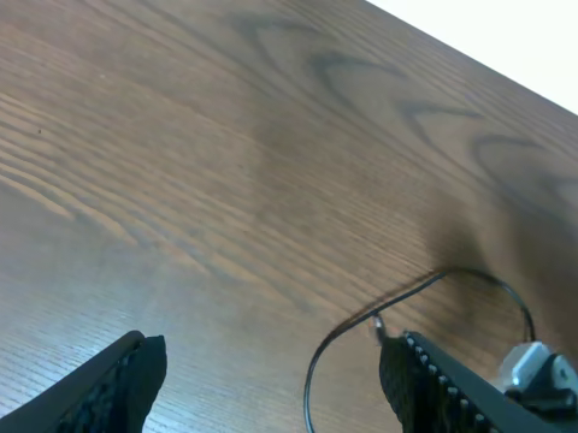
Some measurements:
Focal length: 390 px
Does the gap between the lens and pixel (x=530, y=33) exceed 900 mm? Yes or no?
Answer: no
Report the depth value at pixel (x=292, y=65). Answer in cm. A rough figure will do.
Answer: approx. 42 cm
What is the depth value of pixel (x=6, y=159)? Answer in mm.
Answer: approx. 340 mm
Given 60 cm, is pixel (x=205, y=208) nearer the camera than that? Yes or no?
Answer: yes
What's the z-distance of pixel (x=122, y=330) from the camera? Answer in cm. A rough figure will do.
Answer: approx. 34 cm
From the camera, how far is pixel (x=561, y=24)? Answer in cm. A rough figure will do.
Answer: approx. 40 cm
